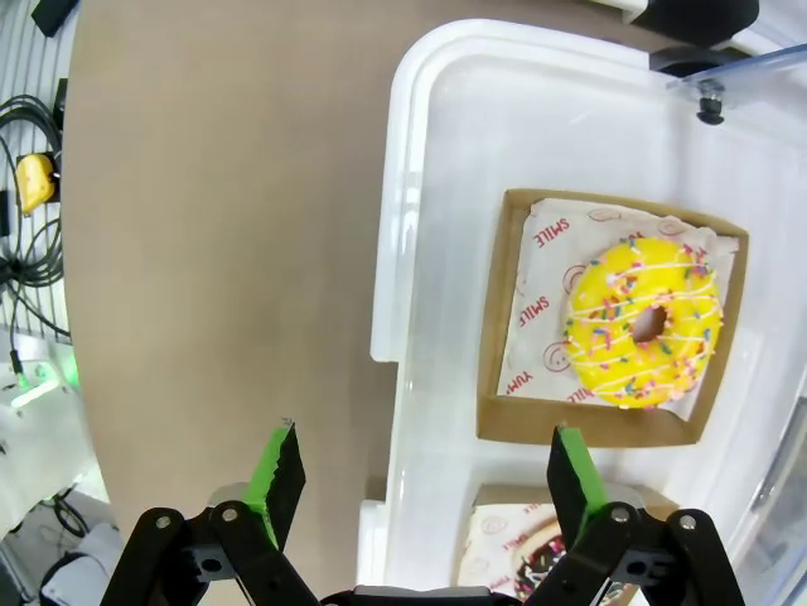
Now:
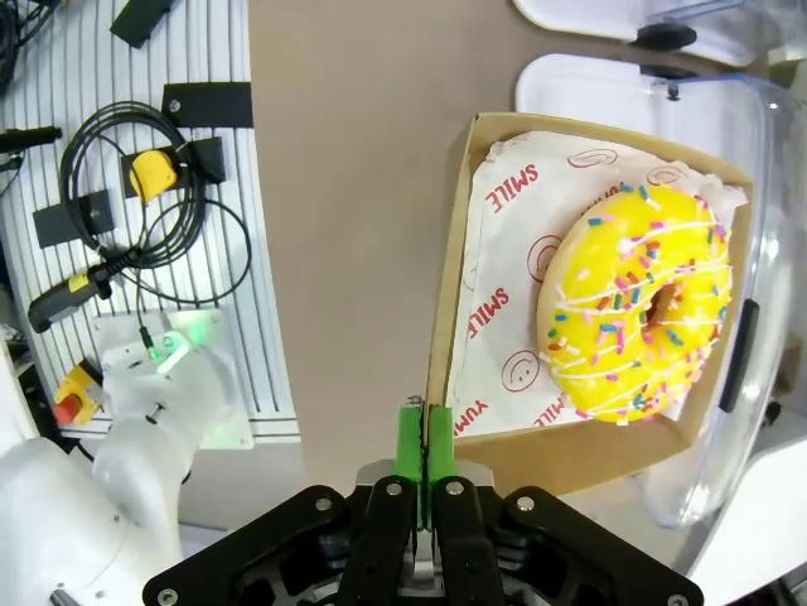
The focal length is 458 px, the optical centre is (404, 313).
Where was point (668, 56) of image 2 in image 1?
[704, 52]
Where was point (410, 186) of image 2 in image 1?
[223, 238]
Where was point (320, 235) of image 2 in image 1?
[115, 293]
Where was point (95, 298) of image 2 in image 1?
out of view
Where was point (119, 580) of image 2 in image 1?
out of view
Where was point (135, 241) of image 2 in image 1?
[22, 253]
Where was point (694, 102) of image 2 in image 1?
[751, 141]
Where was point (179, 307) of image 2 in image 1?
[56, 336]
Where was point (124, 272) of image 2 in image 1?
[11, 283]
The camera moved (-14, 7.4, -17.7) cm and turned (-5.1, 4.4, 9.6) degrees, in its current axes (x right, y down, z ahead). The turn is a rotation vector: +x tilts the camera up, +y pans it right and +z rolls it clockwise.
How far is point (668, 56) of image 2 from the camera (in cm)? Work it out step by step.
Match in image 1: (704, 52)
Lens distortion: too large to triangulate
Depth ≈ 36.0 cm
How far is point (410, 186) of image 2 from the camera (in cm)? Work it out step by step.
Match in image 1: (223, 238)
Lens distortion: too large to triangulate
Depth ≈ 41.9 cm
